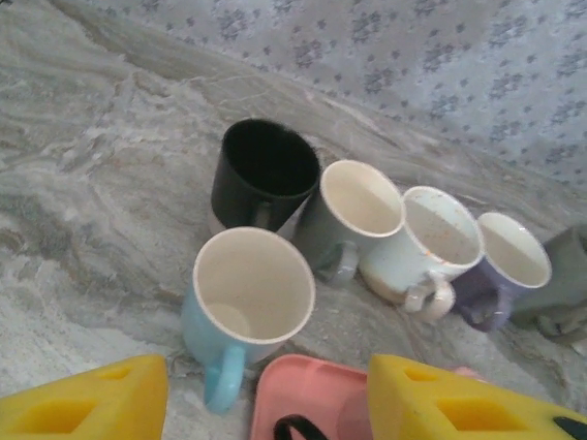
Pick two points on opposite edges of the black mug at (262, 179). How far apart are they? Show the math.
True size ≈ 8.6 cm
Endpoints: (215, 174), (319, 186)
Apparent size = sqrt((319 - 215)^2 + (186 - 174)^2) = 105 px
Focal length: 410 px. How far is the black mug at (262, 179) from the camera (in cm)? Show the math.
Depth = focal length * true size / apparent size = 410 * 8.6 / 105 = 33.6 cm
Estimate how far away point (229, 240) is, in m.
0.28
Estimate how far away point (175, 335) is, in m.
0.33
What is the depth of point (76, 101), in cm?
44.1
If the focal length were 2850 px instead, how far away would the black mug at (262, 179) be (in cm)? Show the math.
Depth = focal length * true size / apparent size = 2850 * 8.6 / 105 = 233.4 cm
